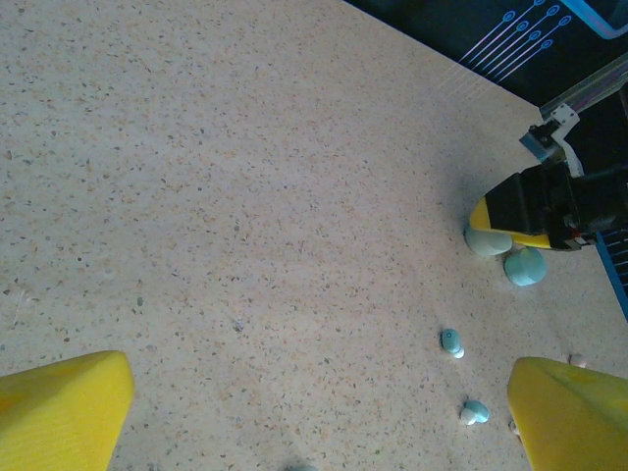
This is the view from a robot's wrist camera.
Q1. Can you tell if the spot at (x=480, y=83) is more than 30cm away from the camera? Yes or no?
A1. Yes.

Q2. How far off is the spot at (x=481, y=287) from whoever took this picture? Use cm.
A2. 42.0

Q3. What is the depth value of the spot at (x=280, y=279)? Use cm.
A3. 28.7

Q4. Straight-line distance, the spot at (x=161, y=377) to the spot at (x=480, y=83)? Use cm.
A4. 65.4

